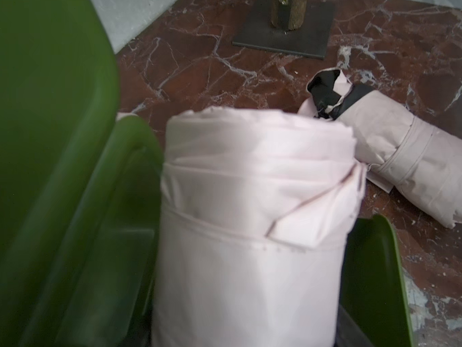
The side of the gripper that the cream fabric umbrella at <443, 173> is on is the right.
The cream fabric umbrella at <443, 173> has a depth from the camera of eighteen centimetres.
